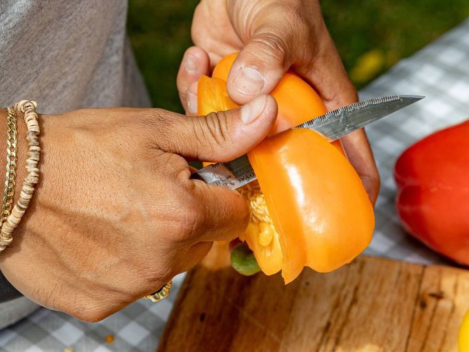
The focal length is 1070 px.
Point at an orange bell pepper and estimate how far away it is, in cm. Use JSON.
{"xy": [297, 187], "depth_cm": 44.5}
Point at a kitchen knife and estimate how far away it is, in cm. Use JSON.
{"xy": [321, 126], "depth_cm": 46.2}
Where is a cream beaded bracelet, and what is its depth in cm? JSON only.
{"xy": [27, 183], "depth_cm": 41.6}
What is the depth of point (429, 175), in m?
0.555
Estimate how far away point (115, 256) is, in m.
0.430
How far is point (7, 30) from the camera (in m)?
0.476
